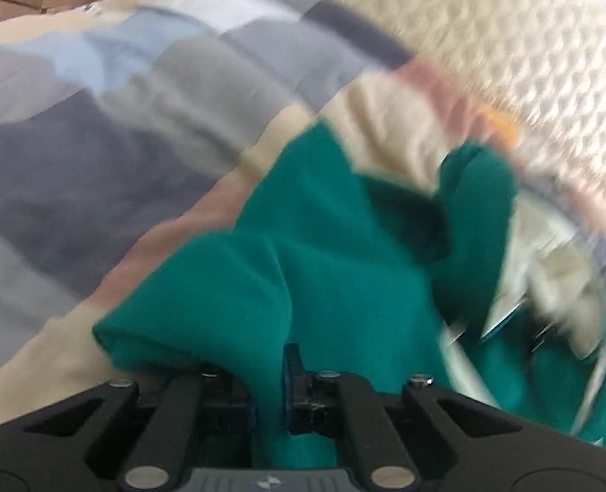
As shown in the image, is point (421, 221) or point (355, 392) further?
point (421, 221)

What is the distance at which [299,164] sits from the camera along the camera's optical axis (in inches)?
10.37

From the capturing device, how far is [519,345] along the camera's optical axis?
1.087 feet

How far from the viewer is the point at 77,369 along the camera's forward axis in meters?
0.173

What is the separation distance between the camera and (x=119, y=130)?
33.1 centimetres

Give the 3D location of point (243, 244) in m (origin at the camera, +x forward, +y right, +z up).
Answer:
(0.166, -0.024, 0.001)

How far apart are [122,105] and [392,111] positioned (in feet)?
1.068

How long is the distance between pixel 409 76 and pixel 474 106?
0.343ft

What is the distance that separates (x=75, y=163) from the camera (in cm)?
27.9

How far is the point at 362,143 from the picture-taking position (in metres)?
0.504

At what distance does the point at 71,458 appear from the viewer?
5.7cm

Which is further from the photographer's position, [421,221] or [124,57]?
[124,57]

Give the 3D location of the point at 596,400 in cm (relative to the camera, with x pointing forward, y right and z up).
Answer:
(29.0, 26.5, -13.3)

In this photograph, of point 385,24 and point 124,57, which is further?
point 385,24

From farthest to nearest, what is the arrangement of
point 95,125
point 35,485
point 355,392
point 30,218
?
point 95,125
point 30,218
point 355,392
point 35,485

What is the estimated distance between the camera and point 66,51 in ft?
1.319

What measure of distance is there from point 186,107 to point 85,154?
13.0cm

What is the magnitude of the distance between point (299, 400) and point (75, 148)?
28.3cm

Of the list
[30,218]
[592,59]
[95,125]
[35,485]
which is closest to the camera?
[35,485]

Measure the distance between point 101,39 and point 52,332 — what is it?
442 millimetres

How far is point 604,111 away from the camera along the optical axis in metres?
0.729

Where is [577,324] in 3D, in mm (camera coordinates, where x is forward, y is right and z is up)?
(344, 270, -74)

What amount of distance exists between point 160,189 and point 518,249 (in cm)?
29.8
